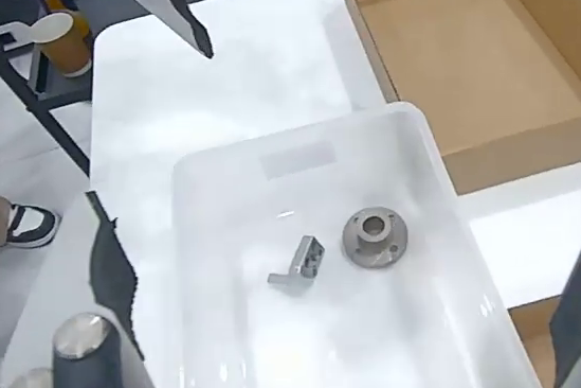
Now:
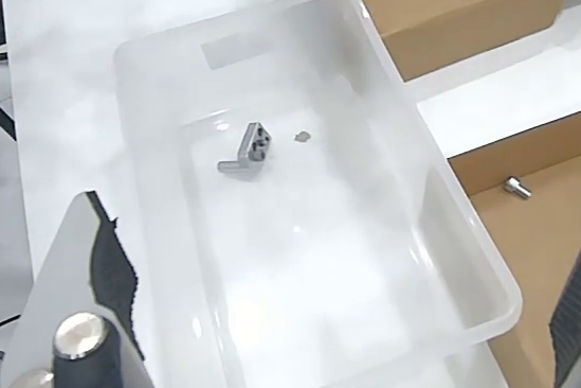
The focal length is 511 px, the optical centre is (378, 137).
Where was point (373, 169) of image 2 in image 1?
[431, 295]
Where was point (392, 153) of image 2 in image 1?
[453, 281]
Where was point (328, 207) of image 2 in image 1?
[381, 334]
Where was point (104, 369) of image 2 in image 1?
on the gripper
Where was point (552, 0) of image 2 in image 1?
out of view
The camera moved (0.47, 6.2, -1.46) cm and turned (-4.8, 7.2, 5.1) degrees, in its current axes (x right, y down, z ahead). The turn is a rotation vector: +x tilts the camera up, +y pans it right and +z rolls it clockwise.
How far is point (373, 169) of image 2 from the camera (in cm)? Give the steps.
Match in image 1: (431, 295)
Lens distortion: small
With the camera's turn undone = (431, 295) rotated by (4.8, -7.2, -5.1) degrees = (378, 246)
Disparity in y = 246 - 169 = 77 px
Pixels from centre = 246 - 137 = 109 px
Depth = (focal length * move down - pixels from centre * move ahead) / disparity = (511 * 6.2 - 109 * (-1.46)) / 77 = (3168.2 - (-159.14)) / 77 = 3327.34 / 77 = 43.2 cm
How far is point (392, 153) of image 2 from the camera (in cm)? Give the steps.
Match in image 1: (453, 281)
Lens distortion: small
With the camera's turn undone = (453, 281) rotated by (4.8, -7.2, -5.1) degrees = (398, 230)
Disparity in y = 230 - 153 = 77 px
Pixels from centre = 230 - 137 = 93 px
Depth = (focal length * move down - pixels from centre * move ahead) / disparity = (511 * 6.2 - 93 * (-1.46)) / 77 = (3168.2 - (-135.78)) / 77 = 3303.98 / 77 = 42.9 cm
